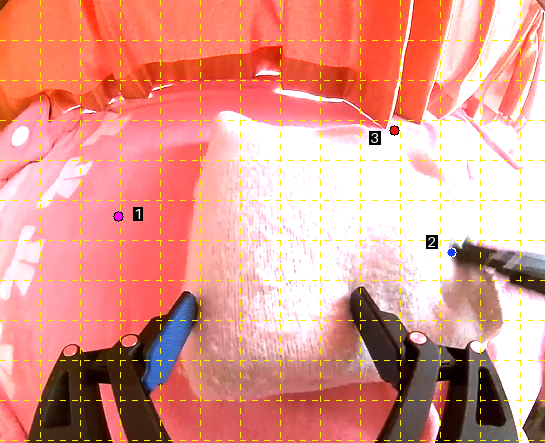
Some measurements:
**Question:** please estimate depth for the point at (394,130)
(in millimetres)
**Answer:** approximately 334 millimeters

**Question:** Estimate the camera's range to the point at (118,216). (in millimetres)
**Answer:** approximately 207 millimeters

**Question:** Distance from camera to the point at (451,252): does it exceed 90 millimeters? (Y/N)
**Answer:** Y

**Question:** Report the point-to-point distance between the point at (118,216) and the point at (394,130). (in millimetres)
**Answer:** approximately 419 millimeters

